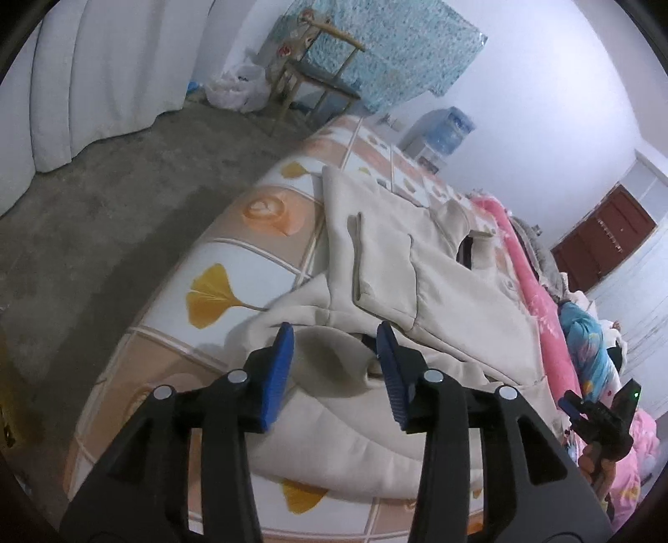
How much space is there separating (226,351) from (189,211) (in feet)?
2.567

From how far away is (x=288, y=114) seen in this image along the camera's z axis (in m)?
1.576

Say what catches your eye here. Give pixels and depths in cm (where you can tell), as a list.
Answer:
- cream garment (401,267): 25.2 cm
- blue patterned cloth (401,45)
- bed (216,258): 18.0 cm
- water dispenser (439,129)
- bare floor (125,200): 62.5 cm
- wooden chair (317,79): 107.7 cm

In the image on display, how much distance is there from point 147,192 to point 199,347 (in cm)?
85.0

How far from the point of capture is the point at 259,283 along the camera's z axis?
0.184 m

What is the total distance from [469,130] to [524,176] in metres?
0.801

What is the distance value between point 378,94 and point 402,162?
5.007ft

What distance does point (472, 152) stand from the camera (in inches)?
70.49

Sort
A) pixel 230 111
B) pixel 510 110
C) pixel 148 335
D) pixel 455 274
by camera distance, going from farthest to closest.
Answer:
pixel 510 110 > pixel 230 111 > pixel 455 274 > pixel 148 335

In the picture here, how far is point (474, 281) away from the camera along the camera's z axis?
0.338 meters

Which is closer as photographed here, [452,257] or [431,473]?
[431,473]

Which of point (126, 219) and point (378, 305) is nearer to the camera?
point (378, 305)

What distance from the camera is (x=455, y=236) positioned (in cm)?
38.3

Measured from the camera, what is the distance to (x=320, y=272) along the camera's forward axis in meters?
0.220

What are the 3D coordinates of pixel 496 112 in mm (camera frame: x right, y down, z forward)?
(1306, -1255, 1508)

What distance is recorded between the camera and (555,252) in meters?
2.284

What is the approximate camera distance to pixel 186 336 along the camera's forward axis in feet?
0.446

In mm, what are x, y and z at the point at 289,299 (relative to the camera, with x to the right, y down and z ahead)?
(-32, 22, 179)
